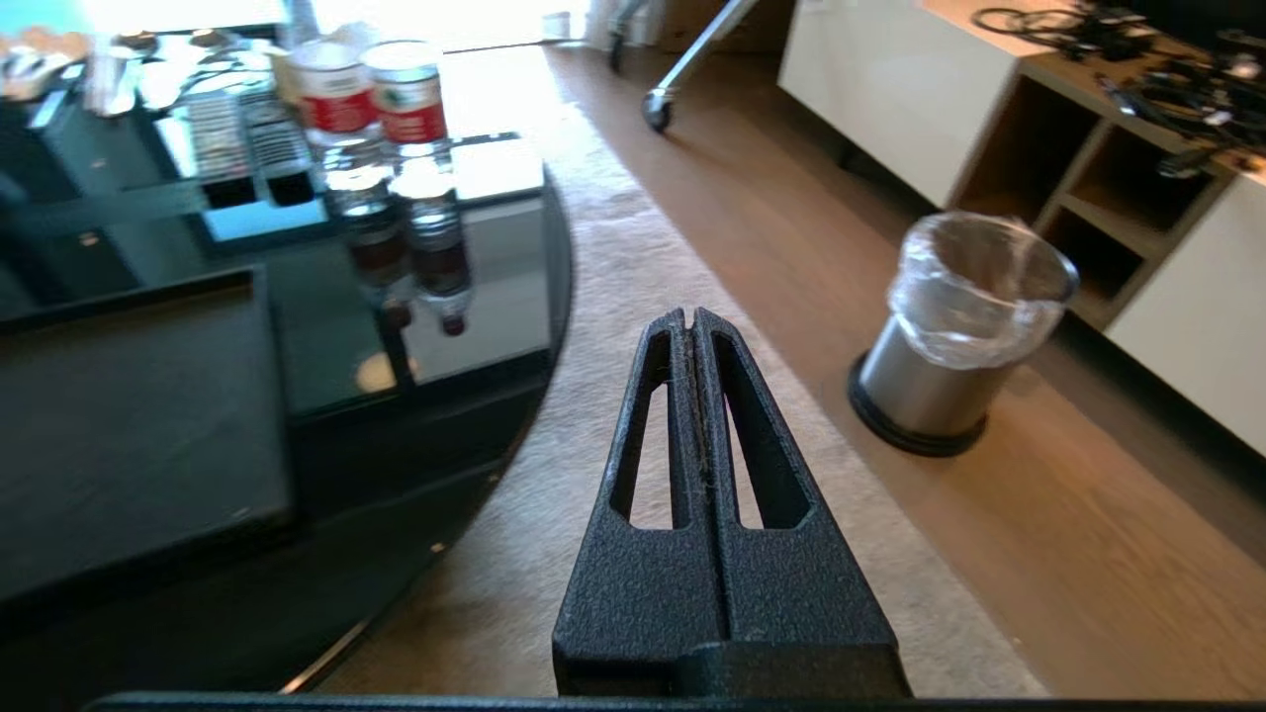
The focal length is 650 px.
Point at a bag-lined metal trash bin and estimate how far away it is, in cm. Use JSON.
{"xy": [955, 335], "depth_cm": 81.7}
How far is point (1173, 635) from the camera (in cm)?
84.4
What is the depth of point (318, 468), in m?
0.389
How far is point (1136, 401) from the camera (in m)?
1.112
